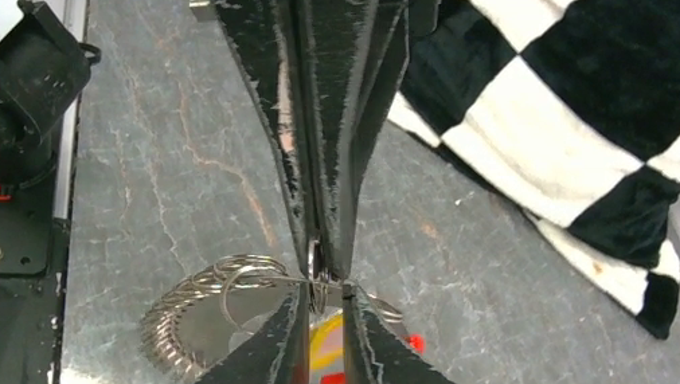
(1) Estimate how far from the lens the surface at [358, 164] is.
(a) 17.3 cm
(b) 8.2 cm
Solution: a
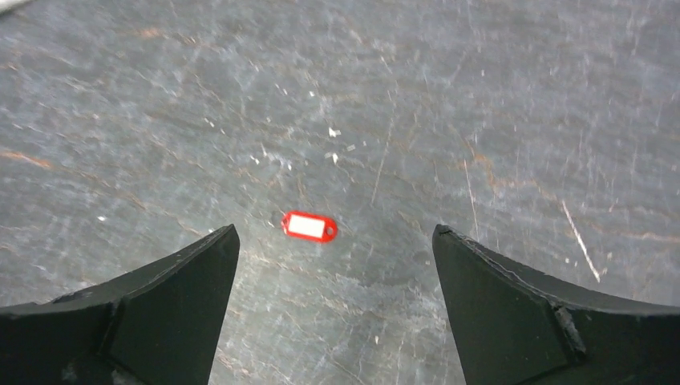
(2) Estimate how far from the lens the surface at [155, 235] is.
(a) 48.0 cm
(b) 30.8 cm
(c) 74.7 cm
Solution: b
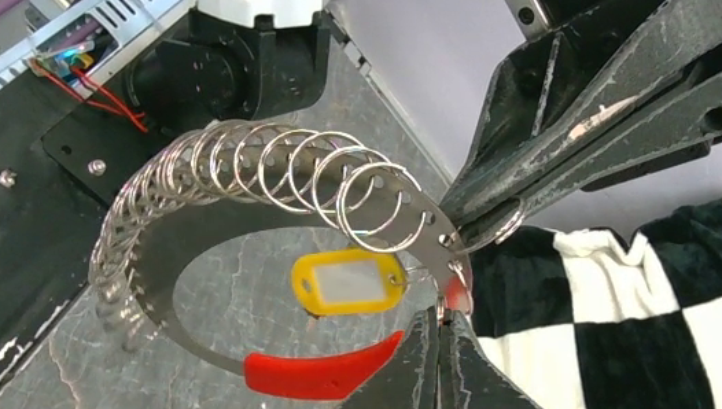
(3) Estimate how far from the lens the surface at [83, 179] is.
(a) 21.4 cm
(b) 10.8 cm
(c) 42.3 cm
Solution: c
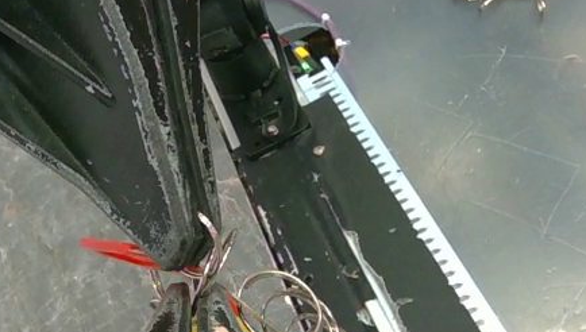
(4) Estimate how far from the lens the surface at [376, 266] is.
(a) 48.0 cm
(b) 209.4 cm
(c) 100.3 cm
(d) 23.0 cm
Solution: a
